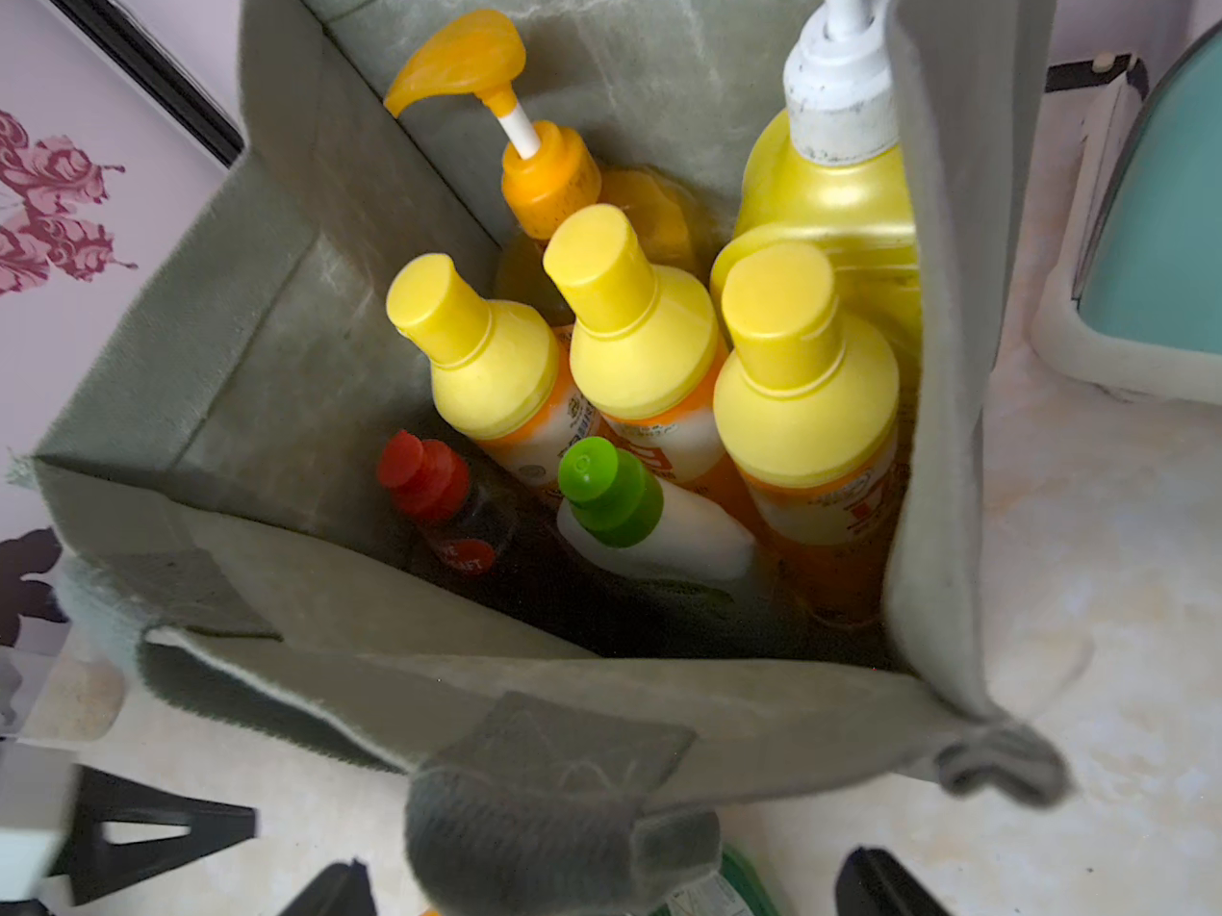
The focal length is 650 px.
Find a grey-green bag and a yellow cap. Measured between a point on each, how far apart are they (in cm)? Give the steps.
Grey-green bag: at (236, 579), depth ≈ 16.5 cm
Yellow cap: at (492, 346), depth ≈ 23.8 cm
Difference in the image plane ≈ 9.1 cm
Depth difference = 23.8 − 16.5 = 7.3 cm
Straight-line distance = √(difference in the image plane² + depth difference²) = √(9.1² + 7.3²) = 11.7 cm
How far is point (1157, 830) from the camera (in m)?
0.279
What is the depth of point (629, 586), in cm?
26.5
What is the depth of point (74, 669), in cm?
56.9
